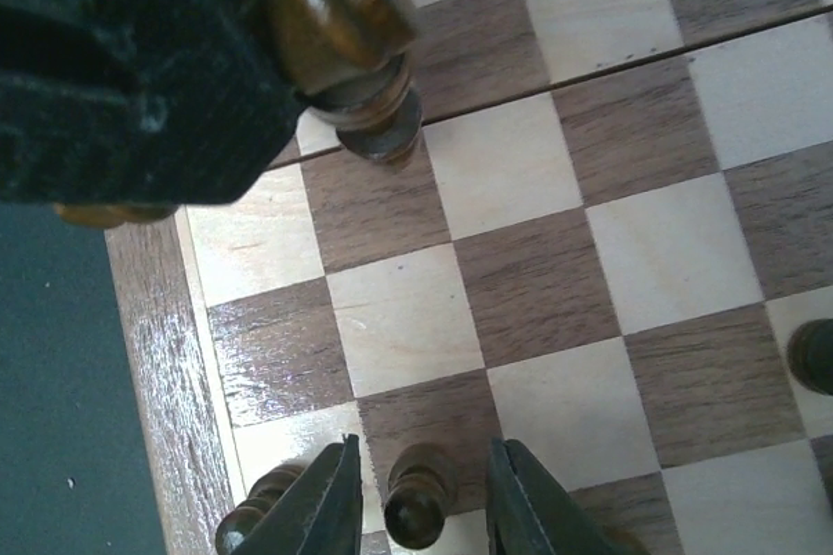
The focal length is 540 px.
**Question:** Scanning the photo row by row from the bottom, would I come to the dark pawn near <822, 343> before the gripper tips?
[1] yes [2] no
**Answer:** 2

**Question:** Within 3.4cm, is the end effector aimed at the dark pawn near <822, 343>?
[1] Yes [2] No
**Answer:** 2

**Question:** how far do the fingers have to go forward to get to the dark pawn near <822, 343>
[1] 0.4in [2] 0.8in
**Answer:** 2

